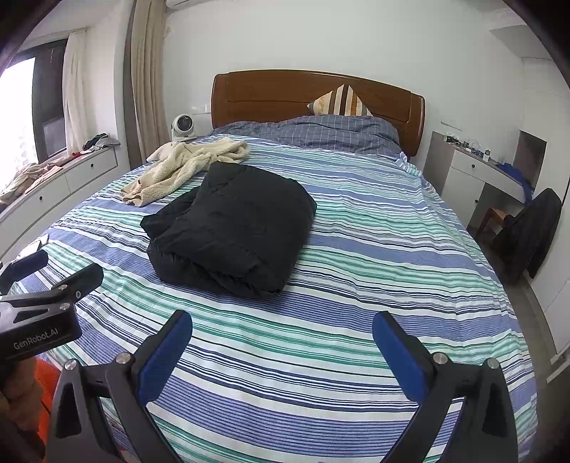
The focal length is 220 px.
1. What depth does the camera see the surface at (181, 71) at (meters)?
Around 1.483 m
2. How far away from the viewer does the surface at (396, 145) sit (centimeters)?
Around 129.6 cm
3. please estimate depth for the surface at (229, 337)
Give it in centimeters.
Around 30.4 cm
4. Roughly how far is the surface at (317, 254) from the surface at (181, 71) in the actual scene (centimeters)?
Around 230.4 cm
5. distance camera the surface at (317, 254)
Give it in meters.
Around 0.468 m
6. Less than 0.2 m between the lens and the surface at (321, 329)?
No
